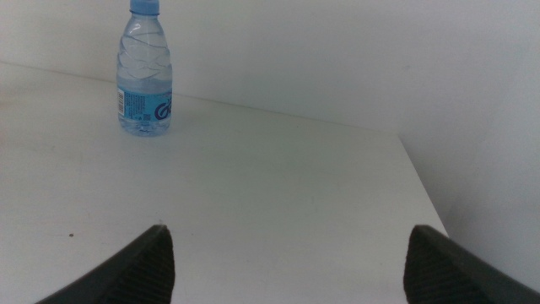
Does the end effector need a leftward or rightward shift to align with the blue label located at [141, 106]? Hmm, left.
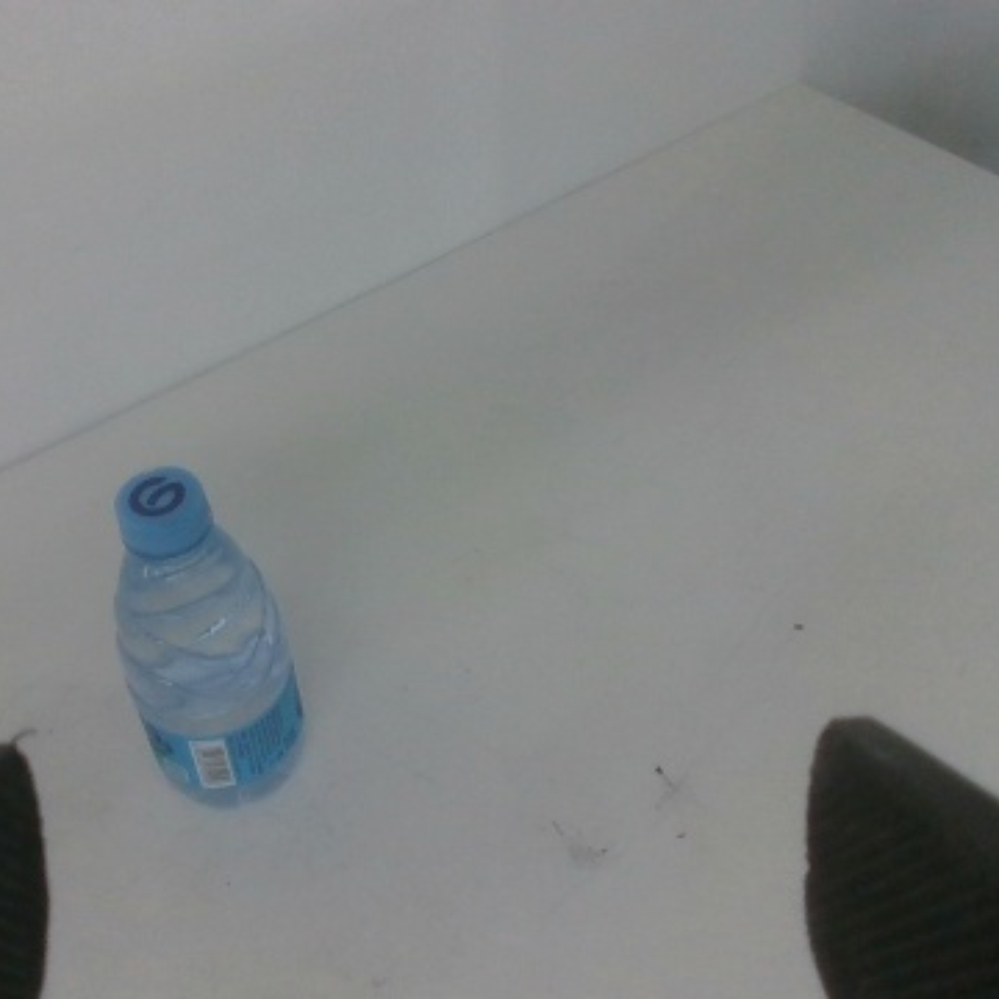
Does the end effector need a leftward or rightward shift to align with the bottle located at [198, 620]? Hmm, left.
